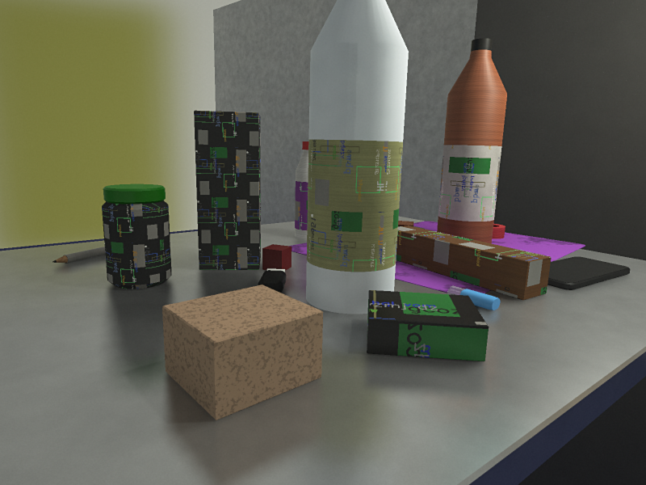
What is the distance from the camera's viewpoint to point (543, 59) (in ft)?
3.446

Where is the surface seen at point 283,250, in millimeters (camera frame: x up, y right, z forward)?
(-10, -47, 542)

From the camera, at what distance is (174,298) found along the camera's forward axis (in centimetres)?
44.3

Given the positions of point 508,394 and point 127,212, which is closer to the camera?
point 508,394

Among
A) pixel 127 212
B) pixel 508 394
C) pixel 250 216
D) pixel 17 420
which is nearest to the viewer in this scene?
pixel 17 420

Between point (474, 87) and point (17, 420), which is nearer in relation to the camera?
point (17, 420)

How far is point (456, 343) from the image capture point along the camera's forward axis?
0.326 meters

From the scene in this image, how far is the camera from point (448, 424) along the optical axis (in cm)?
25.2

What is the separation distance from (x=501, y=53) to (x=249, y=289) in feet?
3.508

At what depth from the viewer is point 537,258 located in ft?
1.528

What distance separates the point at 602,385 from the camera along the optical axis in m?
0.305

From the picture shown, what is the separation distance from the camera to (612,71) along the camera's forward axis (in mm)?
944

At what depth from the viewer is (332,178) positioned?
39.4 cm

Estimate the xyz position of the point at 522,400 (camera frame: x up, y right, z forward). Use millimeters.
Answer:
(-97, 122, 278)

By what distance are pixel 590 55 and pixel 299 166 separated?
2.359 ft

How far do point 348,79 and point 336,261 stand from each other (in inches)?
6.11

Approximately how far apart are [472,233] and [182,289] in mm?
451
